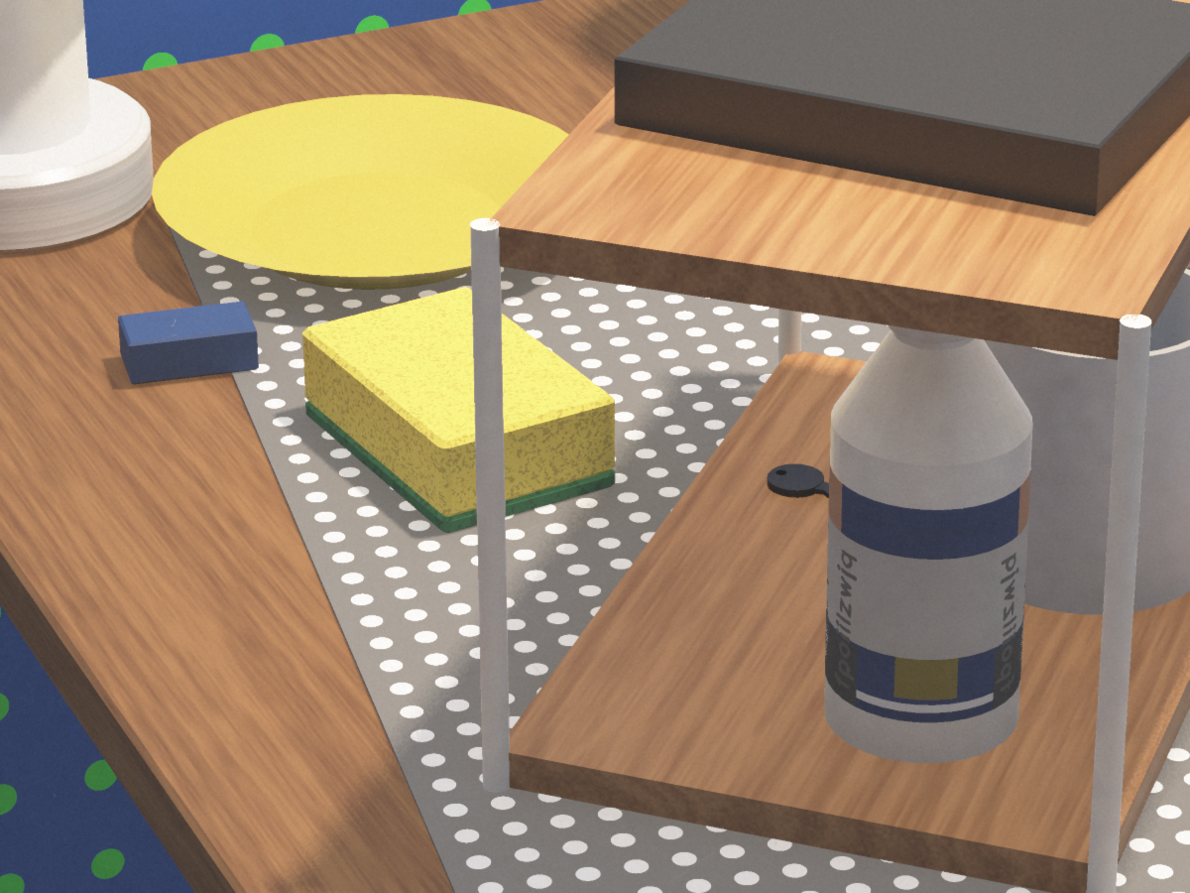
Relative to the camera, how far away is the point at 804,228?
1.216 m

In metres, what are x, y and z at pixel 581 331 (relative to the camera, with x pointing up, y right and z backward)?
(0.045, -0.005, -1.603)

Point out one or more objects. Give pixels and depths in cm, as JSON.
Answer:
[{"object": "sponge", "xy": [425, 415], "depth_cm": 146.1}, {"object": "plate", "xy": [352, 186], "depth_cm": 171.9}]

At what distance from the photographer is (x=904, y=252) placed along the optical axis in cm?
120.1

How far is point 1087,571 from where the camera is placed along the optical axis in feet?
4.499

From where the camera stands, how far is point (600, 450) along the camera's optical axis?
4.852ft

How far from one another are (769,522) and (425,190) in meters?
0.334

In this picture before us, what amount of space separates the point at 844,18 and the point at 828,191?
8.5cm

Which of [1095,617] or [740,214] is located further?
[1095,617]

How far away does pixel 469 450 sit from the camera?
57.01 inches

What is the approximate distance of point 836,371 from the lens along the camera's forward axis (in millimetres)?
1542

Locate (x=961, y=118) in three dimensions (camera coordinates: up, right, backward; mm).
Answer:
(98, 110, -1230)

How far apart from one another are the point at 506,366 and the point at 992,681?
27.8cm

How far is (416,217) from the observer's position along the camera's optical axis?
1.690 metres

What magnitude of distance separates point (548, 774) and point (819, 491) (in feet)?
0.654

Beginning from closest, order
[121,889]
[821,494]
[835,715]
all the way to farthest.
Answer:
1. [835,715]
2. [821,494]
3. [121,889]

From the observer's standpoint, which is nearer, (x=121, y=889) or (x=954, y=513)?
(x=954, y=513)

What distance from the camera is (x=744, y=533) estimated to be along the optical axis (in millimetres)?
1431
